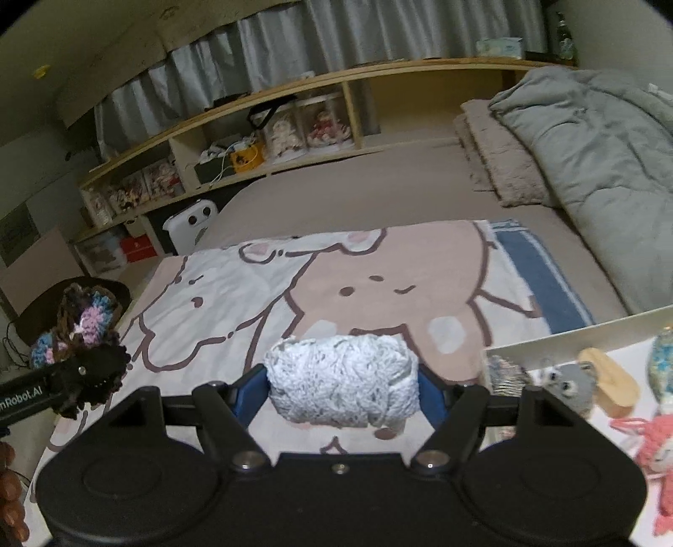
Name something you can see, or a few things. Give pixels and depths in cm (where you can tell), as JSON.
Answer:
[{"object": "white crochet roll", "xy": [343, 383], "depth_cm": 11.8}, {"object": "grey plush toy", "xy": [567, 381], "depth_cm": 21.8}, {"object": "grey duvet", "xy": [610, 160]}, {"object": "pale tray", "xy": [548, 342], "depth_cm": 27.0}, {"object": "pink knitted toy", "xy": [656, 459]}, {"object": "bed", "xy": [379, 189], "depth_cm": 76.7}]

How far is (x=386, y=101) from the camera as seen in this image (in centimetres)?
108.2

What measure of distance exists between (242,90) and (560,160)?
127.5 centimetres

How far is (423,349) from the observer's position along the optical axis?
358 millimetres

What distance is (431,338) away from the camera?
1.204 ft

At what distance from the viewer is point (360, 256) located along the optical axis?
0.530 meters

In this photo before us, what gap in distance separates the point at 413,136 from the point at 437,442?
1165mm

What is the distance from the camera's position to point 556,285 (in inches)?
14.96

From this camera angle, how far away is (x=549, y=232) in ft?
1.691

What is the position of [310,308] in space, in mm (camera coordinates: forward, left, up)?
(454, 48, -23)

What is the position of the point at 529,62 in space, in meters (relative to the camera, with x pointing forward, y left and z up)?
(0.684, -0.616, 0.762)

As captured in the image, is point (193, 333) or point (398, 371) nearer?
point (398, 371)

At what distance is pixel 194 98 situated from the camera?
1.119 meters

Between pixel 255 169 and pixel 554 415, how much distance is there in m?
1.201

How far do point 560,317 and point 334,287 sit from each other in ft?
1.088

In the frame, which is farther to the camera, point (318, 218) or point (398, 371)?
point (318, 218)

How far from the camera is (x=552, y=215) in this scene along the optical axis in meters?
0.560

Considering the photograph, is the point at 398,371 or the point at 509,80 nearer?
the point at 398,371
